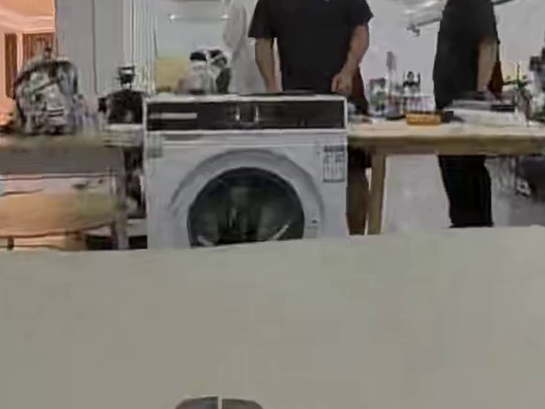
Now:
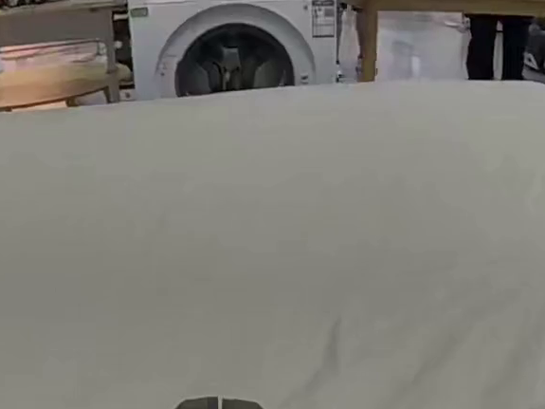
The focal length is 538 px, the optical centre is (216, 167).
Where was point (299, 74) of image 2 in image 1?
[308, 218]
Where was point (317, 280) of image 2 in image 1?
out of view
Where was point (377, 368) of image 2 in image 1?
out of view
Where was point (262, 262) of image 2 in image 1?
out of view
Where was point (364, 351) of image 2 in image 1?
out of view
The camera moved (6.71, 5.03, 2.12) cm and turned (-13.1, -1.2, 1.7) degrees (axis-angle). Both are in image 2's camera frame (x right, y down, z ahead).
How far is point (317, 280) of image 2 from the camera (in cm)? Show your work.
In image 1: out of view, so can't triangulate
Depth ≈ 44.1 cm
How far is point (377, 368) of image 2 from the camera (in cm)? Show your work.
In image 1: out of view, so can't triangulate
Depth ≈ 33.8 cm
